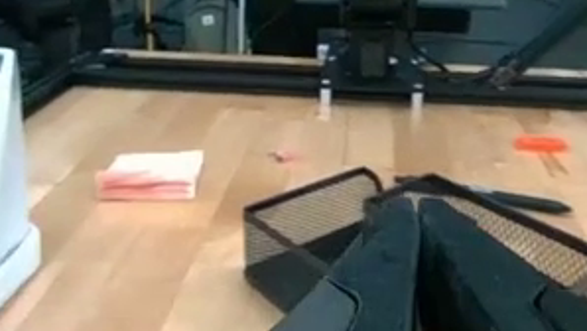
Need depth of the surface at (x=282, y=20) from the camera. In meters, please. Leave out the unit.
1.090
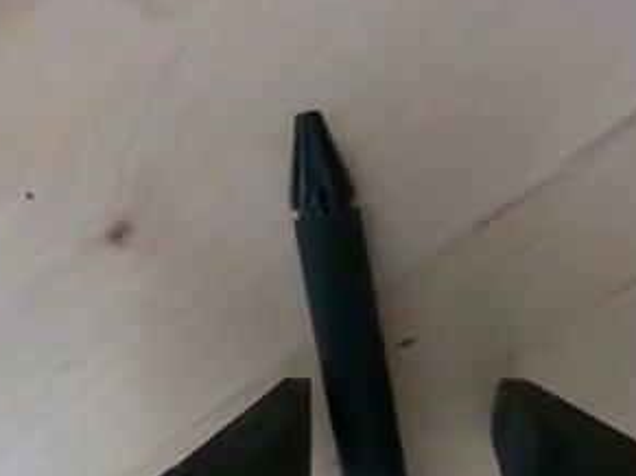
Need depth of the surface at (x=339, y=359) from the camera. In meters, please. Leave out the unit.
0.101
